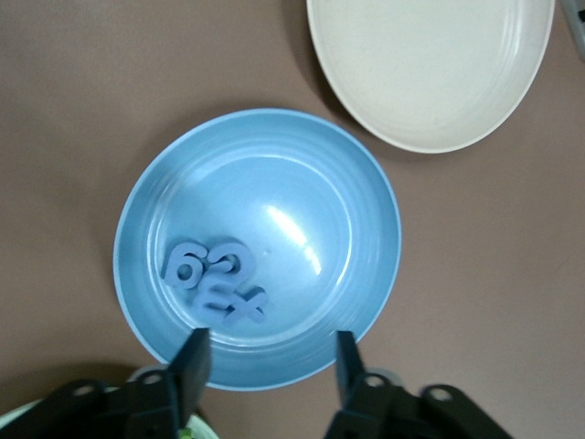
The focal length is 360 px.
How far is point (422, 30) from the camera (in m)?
0.26
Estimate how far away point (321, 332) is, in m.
0.28
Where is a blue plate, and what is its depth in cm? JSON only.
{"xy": [279, 182], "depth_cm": 25.2}
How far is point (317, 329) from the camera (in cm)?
28.2
